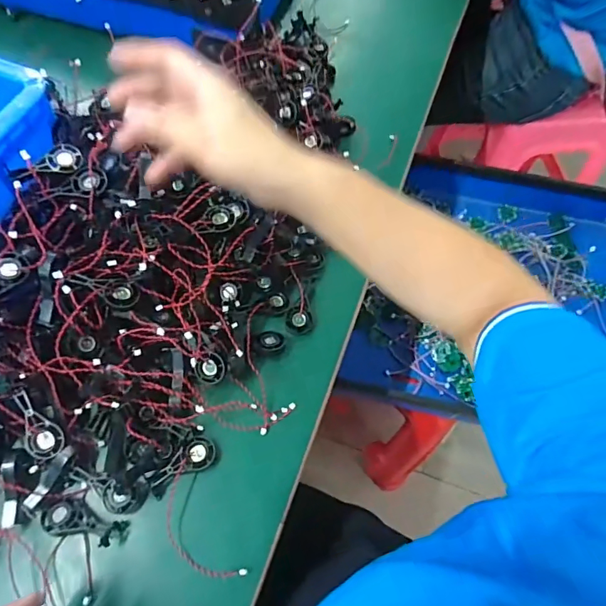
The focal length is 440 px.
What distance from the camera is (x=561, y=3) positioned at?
776 millimetres

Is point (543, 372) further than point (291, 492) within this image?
No

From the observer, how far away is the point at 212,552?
1.173ft

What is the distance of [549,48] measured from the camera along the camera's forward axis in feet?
2.760

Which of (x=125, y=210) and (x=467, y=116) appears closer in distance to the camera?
(x=125, y=210)

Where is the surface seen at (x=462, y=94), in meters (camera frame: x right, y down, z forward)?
(0.334, -0.431, 0.947)

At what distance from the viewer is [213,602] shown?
0.345 m

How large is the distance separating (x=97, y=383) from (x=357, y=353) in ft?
1.386

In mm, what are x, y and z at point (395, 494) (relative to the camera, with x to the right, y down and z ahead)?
(233, 487, 1094)

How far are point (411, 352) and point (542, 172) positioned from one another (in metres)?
1.007

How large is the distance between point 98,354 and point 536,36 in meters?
0.935

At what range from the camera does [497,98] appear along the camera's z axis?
3.064 ft

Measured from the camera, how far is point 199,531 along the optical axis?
362 mm

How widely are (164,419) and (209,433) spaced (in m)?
0.042

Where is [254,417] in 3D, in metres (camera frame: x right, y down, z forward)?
(-0.044, 0.107, 0.398)

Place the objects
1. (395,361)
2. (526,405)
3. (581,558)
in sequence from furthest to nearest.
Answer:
(395,361) → (526,405) → (581,558)

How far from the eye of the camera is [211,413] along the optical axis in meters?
0.390

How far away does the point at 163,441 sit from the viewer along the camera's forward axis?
14.84 inches

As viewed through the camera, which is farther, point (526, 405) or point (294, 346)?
point (294, 346)

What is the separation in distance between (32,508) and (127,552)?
84 millimetres

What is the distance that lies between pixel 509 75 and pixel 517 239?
0.369 meters

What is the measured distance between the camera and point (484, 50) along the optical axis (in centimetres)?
89.7

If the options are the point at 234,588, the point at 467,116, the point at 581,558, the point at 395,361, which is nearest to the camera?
the point at 581,558
